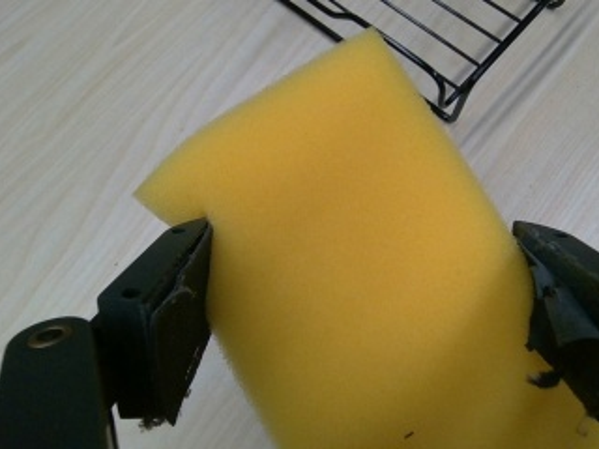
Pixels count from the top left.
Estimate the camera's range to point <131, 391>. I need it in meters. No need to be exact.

0.07

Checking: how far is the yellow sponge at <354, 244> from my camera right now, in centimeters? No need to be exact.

9

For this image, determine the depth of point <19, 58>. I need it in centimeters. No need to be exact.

29

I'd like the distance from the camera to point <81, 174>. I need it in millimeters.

255

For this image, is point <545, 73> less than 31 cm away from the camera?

Yes

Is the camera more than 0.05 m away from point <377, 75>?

Yes

